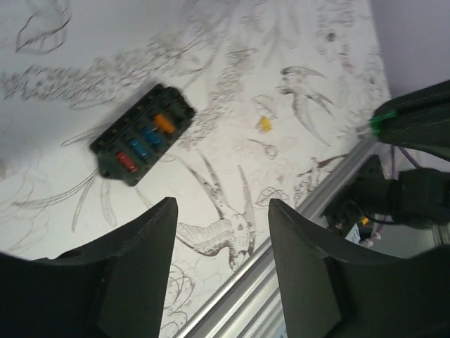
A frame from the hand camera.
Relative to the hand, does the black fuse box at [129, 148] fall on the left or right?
left
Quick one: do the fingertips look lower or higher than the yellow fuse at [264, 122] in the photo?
lower
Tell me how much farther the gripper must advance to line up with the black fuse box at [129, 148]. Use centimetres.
7.9 cm
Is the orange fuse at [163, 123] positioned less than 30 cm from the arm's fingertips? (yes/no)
yes
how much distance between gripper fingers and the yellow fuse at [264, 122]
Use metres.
0.239 m
